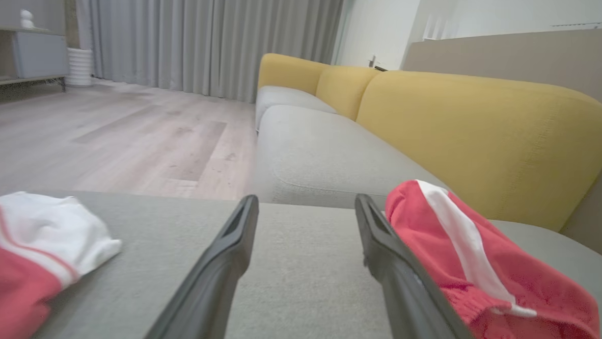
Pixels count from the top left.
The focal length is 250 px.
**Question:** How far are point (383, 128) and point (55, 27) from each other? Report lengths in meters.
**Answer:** 3.30 metres

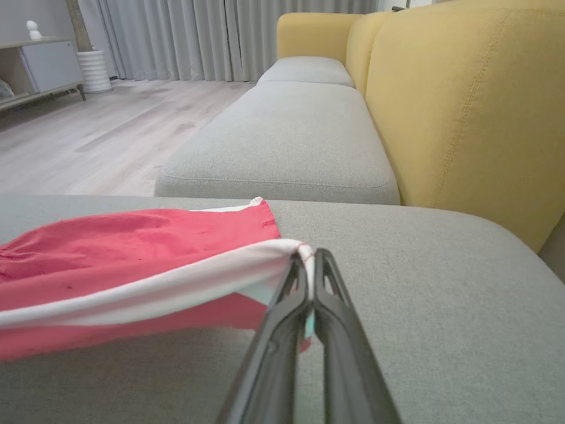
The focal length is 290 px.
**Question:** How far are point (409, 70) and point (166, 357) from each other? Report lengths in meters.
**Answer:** 0.83 metres

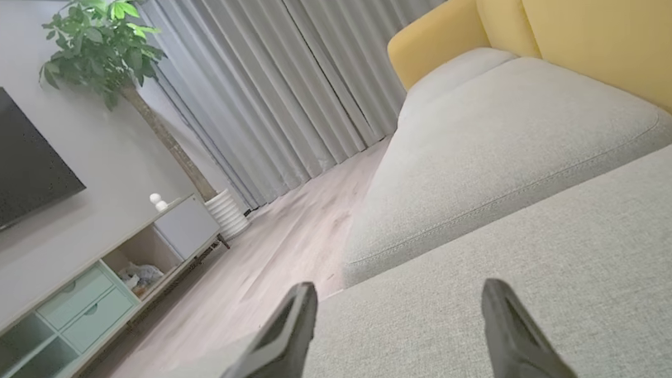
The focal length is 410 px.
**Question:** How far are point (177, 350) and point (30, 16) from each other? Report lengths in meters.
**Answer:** 2.82 metres

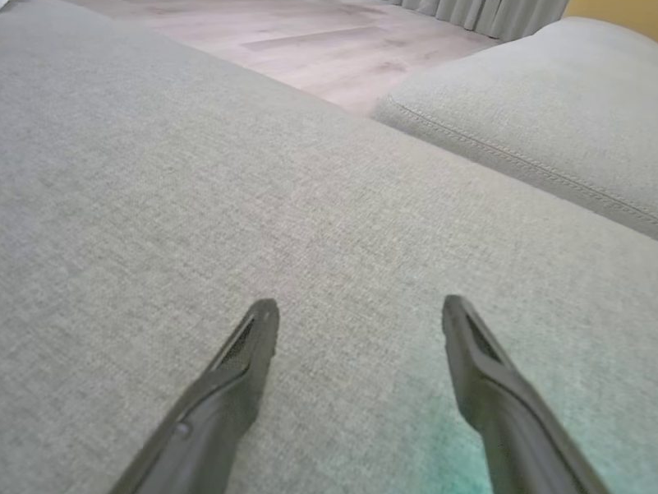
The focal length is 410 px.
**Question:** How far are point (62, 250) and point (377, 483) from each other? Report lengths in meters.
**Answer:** 0.11 metres

